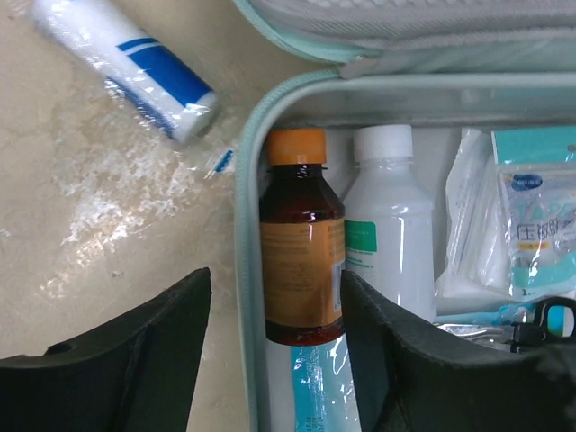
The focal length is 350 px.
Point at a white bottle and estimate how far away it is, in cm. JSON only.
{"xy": [137, 65], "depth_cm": 15.5}
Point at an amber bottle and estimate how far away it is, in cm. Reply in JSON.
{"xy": [301, 207], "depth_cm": 15.6}
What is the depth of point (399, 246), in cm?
16.5
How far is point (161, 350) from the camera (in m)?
0.089
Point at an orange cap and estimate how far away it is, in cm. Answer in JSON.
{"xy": [291, 146], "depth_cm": 15.9}
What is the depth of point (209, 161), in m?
0.193
